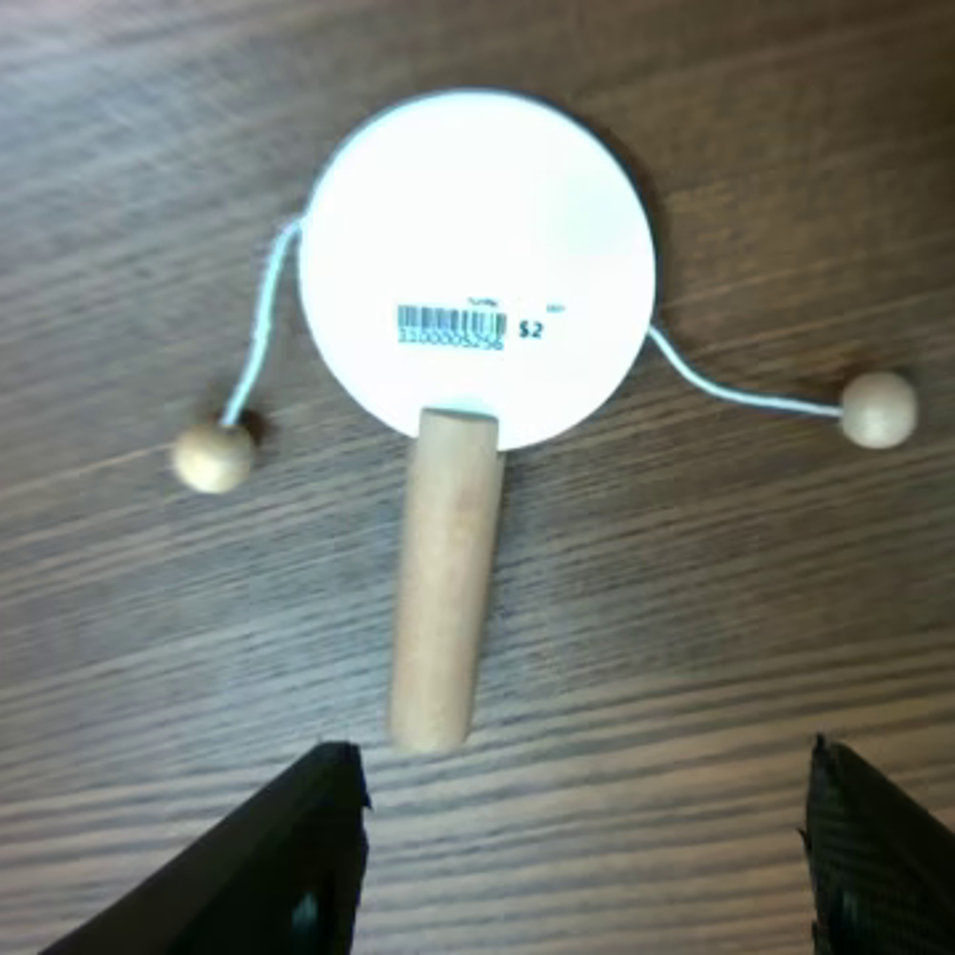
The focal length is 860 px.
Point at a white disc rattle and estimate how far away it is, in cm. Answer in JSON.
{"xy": [473, 234], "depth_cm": 11.9}
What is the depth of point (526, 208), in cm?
11.8
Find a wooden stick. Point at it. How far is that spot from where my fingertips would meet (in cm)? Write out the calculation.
Where the fingertips would meet: pixel (581, 784), depth: about 9.5 cm
Wooden stick: pixel (457, 460), depth: about 12.7 cm
Forward = object depth - fingertip depth = 12.7 - 9.5 = 3.2 cm
Right of the fingertips: about -1.9 cm
Down from the fingertips: about -3.7 cm
Distance = sqrt(forward^2 + right^2 + down^2) = sqrt(3.2^2 + (-1.9)^2 + (-3.7)^2) = 5.2 cm
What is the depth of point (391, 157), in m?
0.11
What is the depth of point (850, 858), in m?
0.08
